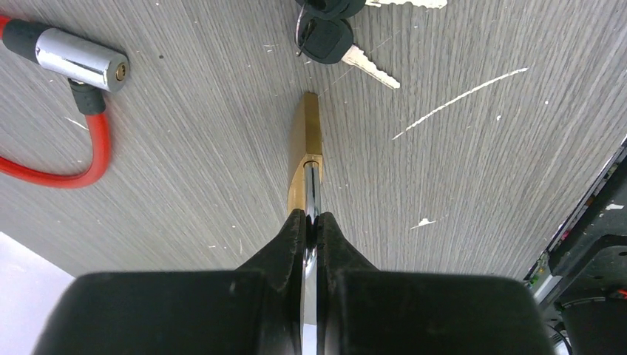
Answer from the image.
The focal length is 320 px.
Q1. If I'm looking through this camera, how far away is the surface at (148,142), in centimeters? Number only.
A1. 25.7

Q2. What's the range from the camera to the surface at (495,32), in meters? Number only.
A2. 0.149

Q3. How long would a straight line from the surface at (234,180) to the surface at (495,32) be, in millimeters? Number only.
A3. 211

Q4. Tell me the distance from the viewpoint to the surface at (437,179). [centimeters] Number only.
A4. 22.8

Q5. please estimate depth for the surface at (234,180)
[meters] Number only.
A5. 0.275

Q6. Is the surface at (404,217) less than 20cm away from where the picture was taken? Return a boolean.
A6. false

